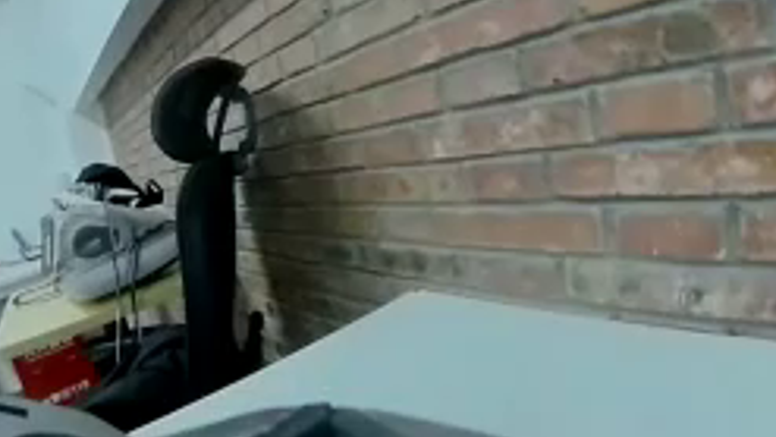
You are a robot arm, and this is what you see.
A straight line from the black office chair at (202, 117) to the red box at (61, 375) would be 158 cm long.
